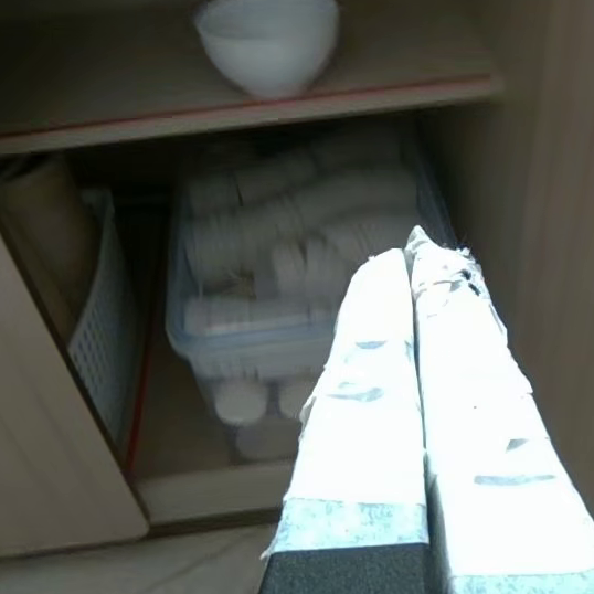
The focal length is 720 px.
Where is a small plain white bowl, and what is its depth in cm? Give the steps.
Location: (267, 18)
Edge pixels: (202, 41), (336, 41)
Size in pixels = 336 - 202 = 134 px
Real size ~ 10.6 cm
Distance from the camera = focal length * real size / size in pixels = 720 * 10.6 / 134 = 57.0 cm
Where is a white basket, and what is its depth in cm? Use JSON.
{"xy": [106, 332], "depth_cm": 82.9}
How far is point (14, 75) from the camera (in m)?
0.665
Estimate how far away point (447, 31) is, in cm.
67.4
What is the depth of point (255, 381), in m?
0.750
